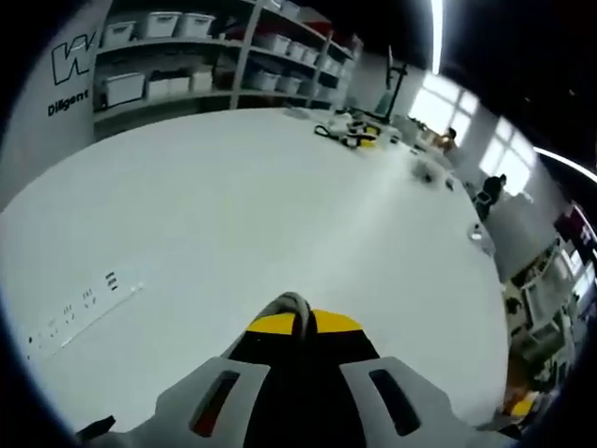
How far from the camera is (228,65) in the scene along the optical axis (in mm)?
1881

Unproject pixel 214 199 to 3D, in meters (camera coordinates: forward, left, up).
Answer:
(0.289, 0.130, 0.039)

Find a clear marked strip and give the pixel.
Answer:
(83, 309)

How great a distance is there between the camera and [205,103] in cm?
198.6

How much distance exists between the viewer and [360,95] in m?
4.156

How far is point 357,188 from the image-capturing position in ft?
1.423

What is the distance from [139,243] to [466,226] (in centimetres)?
80.8

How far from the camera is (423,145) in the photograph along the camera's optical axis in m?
2.231

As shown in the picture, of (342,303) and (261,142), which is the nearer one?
(342,303)

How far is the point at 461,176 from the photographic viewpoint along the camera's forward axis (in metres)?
3.693

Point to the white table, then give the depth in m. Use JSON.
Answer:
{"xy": [260, 205], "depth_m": 0.303}

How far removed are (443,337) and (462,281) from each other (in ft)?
0.517

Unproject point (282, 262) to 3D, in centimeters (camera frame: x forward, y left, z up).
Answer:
(23.5, 1.9, -4.5)

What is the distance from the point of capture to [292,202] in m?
0.330

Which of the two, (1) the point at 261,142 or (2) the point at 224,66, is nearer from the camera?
(1) the point at 261,142

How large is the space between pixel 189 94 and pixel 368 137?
175.1 cm

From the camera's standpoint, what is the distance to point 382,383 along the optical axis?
0.056m

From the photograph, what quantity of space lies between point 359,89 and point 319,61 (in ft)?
7.554

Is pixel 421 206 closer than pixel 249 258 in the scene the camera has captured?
No
